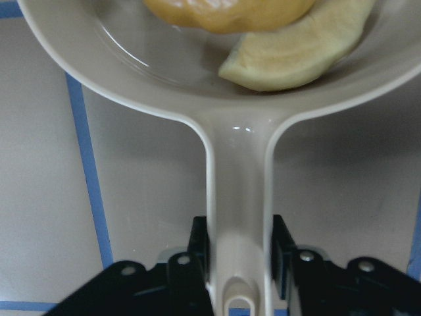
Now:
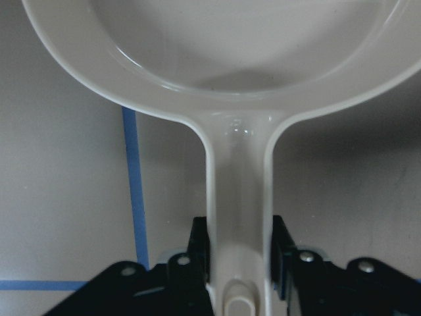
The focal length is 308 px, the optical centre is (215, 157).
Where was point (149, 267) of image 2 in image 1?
hidden
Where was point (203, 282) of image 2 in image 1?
on the gripper
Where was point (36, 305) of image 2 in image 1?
out of view
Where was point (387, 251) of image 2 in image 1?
hidden
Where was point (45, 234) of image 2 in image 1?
[15, 261]
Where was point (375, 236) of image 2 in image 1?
hidden
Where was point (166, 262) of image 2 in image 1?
on the gripper
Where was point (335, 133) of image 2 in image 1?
[304, 165]
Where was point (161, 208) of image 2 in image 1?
[126, 238]
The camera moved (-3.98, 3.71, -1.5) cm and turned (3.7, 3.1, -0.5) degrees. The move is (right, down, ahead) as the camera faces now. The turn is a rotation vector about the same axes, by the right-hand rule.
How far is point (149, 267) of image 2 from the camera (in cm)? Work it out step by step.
In image 1: hidden, so can't triangulate
Estimated depth ≈ 25.9 cm
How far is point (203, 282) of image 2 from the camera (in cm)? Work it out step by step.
In image 1: it moves with the camera, so can't triangulate
Estimated depth ≈ 9.7 cm
